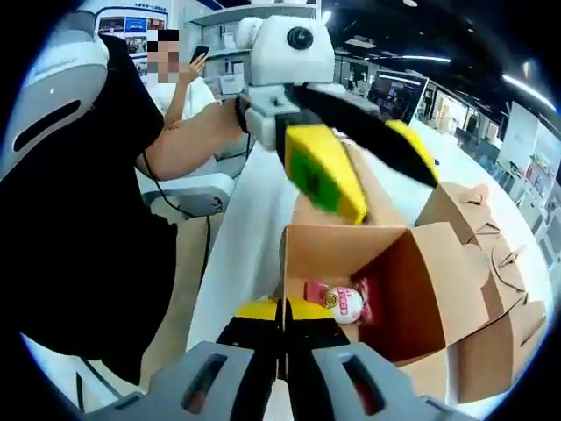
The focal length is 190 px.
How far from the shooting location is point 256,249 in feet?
0.688

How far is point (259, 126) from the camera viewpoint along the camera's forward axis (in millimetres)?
97

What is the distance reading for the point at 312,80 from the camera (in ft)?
0.429

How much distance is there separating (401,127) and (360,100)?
0.152 ft

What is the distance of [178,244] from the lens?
325 mm

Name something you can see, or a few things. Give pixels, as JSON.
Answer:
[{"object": "black shirt", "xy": [96, 228]}]

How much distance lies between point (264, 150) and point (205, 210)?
0.239m

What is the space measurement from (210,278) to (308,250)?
11.2 cm

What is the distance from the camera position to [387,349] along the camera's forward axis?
0.353 feet

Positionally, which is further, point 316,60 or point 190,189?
point 190,189

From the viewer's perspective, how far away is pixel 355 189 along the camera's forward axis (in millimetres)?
66

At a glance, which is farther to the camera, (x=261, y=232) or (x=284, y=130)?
(x=261, y=232)

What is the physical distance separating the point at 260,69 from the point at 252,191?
0.196m

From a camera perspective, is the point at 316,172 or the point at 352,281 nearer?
the point at 316,172

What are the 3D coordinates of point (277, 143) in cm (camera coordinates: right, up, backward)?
(-0.3, 3.9, -10.0)

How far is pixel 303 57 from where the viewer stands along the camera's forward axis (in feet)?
0.363

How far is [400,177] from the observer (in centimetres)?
34.3

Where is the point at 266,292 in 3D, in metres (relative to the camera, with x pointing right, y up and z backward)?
(-0.016, -0.080, -0.171)
